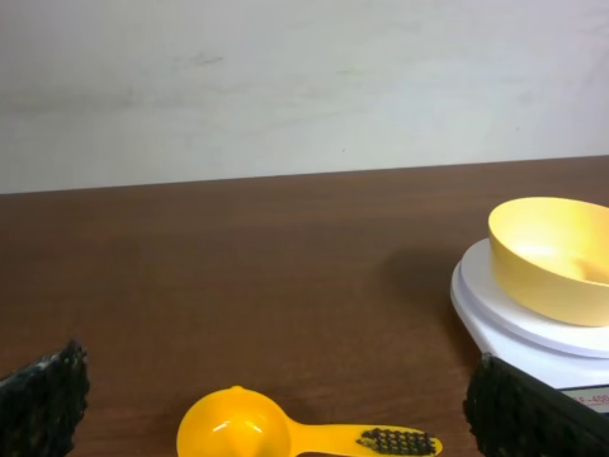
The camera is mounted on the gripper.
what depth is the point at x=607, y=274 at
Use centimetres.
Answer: I'd estimate 32.9 centimetres.
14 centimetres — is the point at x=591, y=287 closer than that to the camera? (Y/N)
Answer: N
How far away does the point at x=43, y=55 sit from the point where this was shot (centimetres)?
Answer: The depth is 50.8 centimetres.
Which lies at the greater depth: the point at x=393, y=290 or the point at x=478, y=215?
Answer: It would be the point at x=478, y=215.
